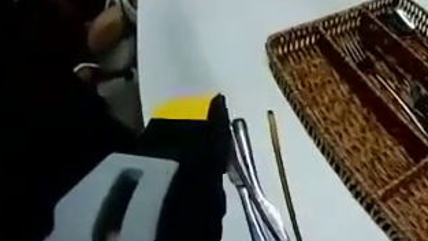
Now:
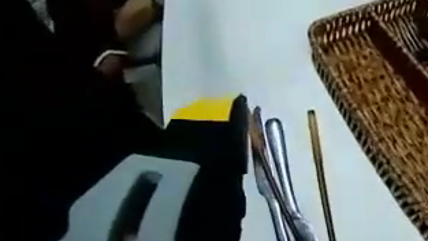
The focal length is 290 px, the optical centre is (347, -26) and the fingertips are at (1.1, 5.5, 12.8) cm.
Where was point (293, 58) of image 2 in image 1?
[252, 66]
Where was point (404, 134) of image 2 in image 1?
[348, 130]
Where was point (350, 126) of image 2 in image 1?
[303, 123]
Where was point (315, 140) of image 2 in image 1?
[274, 135]
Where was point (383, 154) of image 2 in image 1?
[331, 145]
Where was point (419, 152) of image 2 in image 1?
[362, 145]
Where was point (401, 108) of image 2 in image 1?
[346, 109]
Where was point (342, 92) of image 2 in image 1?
[294, 93]
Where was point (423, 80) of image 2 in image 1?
[363, 85]
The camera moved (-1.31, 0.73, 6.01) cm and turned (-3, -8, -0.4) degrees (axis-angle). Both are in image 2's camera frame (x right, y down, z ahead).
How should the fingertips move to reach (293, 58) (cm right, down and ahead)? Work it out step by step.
Match in image 1: (252, 66)
Lens distortion: too large to triangulate
Depth: about 36.0 cm
Right of the camera: about -7.0 cm
Down from the camera: about 10.8 cm
Offset = (right, down, depth) - fingertips = (-7.0, 10.8, 36.0) - (1.1, 5.5, 12.8) = (-8.1, 5.3, 23.2) cm
Is that point where the fingertips would close? no
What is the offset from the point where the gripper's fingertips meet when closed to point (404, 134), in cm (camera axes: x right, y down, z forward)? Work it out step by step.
Match in image 1: (348, 130)
Lens distortion: too large to triangulate
Depth: about 26.2 cm
Right of the camera: about 5.8 cm
Down from the camera: about 16.5 cm
Offset = (right, down, depth) - fingertips = (5.8, 16.5, 26.2) - (1.1, 5.5, 12.8) = (4.7, 11.0, 13.4) cm
Is that point where the fingertips would close? no
